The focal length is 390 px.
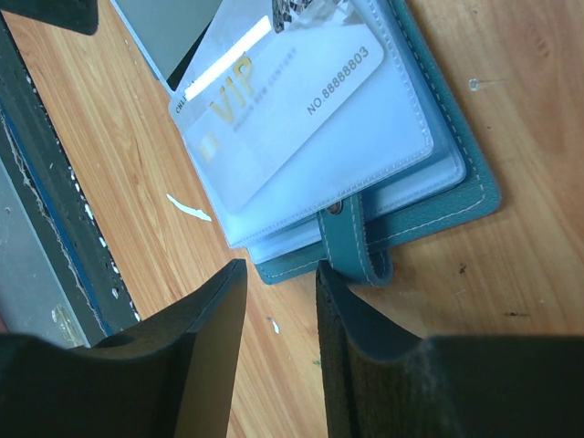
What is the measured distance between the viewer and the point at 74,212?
28.8 cm

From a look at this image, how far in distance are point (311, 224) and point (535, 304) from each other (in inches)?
2.70

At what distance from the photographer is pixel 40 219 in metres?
0.33

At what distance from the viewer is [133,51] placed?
0.593ft

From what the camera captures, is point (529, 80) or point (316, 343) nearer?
point (529, 80)

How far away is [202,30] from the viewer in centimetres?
13.6

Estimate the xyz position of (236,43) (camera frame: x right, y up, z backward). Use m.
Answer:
(-0.018, 0.057, -0.127)

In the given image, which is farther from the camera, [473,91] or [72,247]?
[72,247]

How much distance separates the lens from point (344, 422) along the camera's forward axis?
0.06m

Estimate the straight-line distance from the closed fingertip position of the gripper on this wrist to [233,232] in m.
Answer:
0.02

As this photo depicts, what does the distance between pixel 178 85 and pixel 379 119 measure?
9.2 cm

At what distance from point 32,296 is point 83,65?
0.33 meters

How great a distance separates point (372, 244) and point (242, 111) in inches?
2.45

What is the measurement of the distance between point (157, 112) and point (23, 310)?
0.43 m

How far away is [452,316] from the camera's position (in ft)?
0.40

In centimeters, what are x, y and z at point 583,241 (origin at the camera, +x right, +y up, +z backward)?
(7.1, -0.5, -9.4)

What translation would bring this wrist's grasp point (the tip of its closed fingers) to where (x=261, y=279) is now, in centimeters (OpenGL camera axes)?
(-0.8, -0.7, -1.7)

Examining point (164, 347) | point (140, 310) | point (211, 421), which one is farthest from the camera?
point (140, 310)

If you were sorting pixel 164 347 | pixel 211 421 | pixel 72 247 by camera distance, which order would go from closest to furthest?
pixel 164 347 → pixel 211 421 → pixel 72 247

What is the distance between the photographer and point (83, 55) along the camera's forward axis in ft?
0.69

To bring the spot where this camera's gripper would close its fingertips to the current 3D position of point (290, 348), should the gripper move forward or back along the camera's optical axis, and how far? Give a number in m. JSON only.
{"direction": "forward", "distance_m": 0.031}

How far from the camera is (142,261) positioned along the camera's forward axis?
0.800 feet

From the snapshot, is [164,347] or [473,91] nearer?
[164,347]

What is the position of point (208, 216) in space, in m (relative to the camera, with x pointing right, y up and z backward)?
(-0.039, 0.001, -0.186)

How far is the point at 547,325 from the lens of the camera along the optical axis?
0.347 ft

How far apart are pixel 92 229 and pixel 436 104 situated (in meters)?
0.25

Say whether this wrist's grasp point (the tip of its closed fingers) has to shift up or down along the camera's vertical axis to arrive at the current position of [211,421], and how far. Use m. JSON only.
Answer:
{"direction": "down", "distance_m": 0.028}
